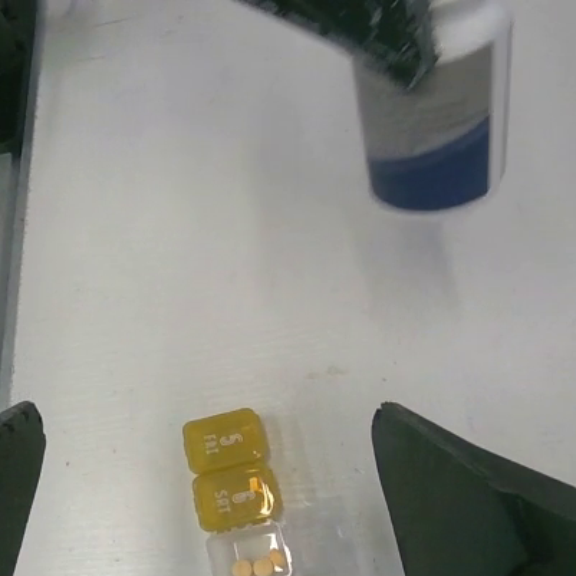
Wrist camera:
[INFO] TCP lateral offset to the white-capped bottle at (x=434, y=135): Right: 7.4 centimetres
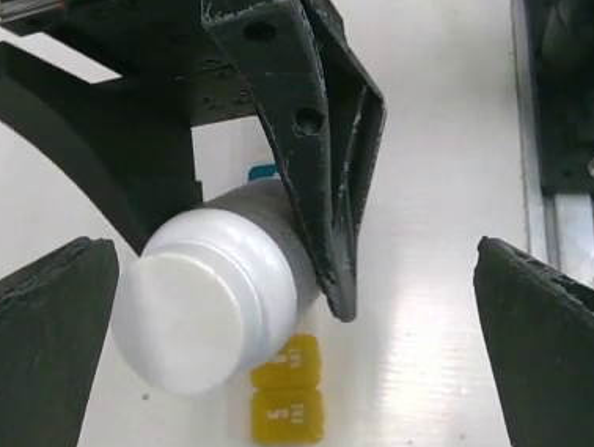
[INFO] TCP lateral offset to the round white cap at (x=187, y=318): Left: 2.7 centimetres
